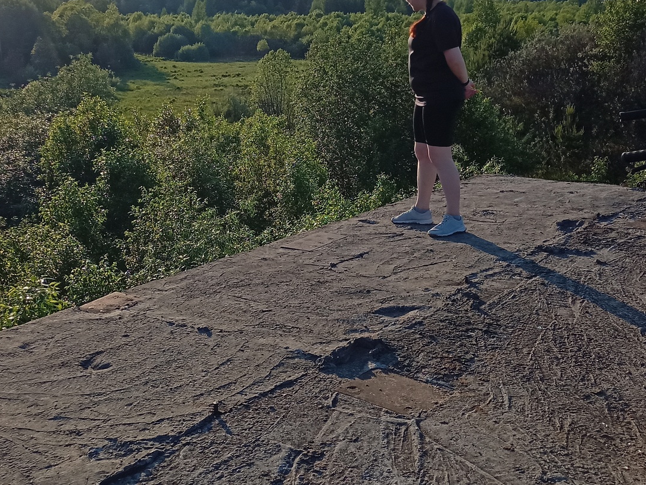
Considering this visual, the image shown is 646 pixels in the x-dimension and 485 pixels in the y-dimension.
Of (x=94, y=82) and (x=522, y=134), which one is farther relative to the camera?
(x=94, y=82)

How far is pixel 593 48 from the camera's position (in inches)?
1164

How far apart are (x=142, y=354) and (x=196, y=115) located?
27.4m

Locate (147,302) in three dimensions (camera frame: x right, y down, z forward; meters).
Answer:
(-0.99, 0.34, 4.53)

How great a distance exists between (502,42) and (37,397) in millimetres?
38037

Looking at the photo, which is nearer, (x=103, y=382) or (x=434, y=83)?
(x=103, y=382)

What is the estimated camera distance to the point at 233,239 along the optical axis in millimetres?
15275

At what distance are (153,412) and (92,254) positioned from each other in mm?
15131

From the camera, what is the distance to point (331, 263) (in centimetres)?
522

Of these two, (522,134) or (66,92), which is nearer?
(522,134)

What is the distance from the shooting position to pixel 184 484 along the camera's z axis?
2826 mm

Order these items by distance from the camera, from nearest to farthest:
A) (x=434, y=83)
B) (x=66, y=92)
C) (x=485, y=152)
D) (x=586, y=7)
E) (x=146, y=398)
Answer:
(x=146, y=398) < (x=434, y=83) < (x=485, y=152) < (x=66, y=92) < (x=586, y=7)

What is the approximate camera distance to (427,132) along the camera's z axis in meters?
5.80

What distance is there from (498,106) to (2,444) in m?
28.1

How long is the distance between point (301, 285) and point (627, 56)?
2615cm

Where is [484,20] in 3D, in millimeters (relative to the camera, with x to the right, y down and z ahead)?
(11174, -15318, 54302)

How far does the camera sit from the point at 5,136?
31356 millimetres

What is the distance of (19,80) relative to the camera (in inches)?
2982

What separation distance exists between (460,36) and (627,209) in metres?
2.04

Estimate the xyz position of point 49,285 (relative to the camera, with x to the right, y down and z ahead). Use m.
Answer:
(-3.32, 0.51, 9.72)

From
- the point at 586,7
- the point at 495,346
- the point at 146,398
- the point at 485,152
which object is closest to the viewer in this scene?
the point at 146,398

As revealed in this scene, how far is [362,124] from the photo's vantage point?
28.4 m

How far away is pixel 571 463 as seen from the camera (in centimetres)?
304
